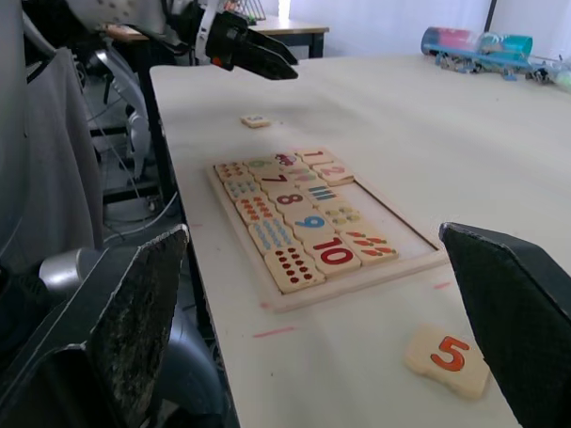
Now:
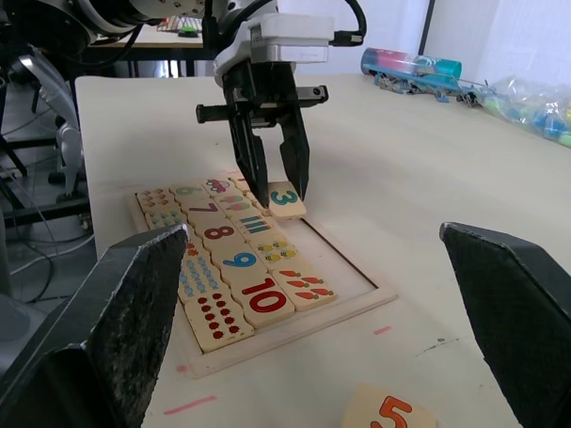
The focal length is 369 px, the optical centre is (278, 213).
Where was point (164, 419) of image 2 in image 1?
[252, 341]
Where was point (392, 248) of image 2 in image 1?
[453, 217]
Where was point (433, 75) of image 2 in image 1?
[500, 53]
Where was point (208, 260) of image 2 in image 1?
[281, 221]
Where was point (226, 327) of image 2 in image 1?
[301, 275]
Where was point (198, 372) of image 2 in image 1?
[278, 308]
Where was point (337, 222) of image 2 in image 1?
[398, 193]
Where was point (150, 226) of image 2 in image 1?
[228, 193]
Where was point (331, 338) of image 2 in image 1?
[394, 288]
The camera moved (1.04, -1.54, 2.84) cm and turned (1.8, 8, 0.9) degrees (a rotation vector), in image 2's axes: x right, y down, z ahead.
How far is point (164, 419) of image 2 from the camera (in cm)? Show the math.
In image 1: (252, 341)
Lens distortion: small
Corrected for the turn = (252, 341) rotated by (-1.8, -8, -0.9) degrees = (201, 358)
Parallax in y = 358 - 419 = -61 px
Pixels from centre = 358 - 213 = 145 px
Depth = (focal length * move down - pixels from centre * move ahead) / parallax = (369 * (-1.54) - 145 * 2.84) / (-61) = (-568.26 - 411.8) / (-61) = -980.06 / (-61) = 16.1 cm
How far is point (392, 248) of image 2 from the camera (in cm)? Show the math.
In image 1: (453, 217)
Lens distortion: small
Corrected for the turn = (453, 217) rotated by (-1.8, -8, -0.9) degrees = (394, 226)
Parallax in y = 226 - 248 = -22 px
Pixels from centre = 226 - 213 = 13 px
Depth = (focal length * move down - pixels from centre * move ahead) / parallax = (369 * (-1.54) - 13 * 2.84) / (-22) = (-568.26 - 36.92) / (-22) = -605.18 / (-22) = 27.5 cm
